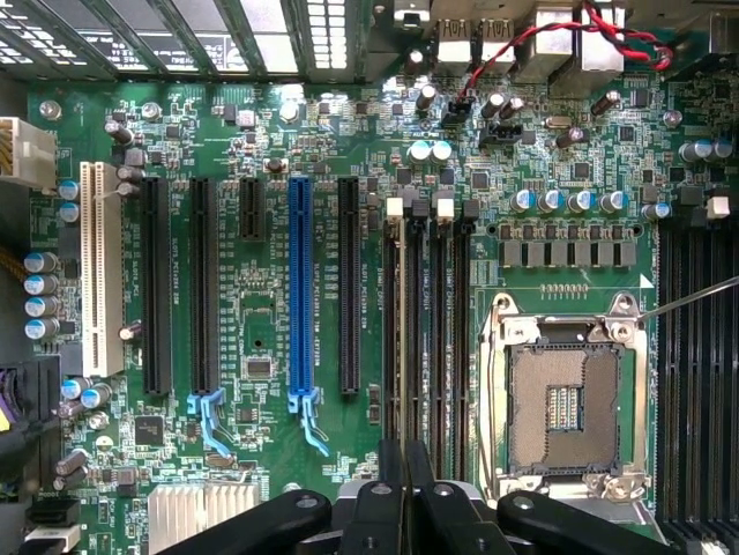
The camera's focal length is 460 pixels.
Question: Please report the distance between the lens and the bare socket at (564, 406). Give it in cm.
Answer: Approximately 20.4 cm

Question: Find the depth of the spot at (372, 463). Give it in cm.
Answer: Approximately 20.2 cm

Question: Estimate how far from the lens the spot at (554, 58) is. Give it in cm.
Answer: Approximately 17.7 cm

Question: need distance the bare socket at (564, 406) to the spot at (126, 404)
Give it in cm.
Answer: Approximately 19.4 cm

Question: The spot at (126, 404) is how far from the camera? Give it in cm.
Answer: Approximately 19.7 cm

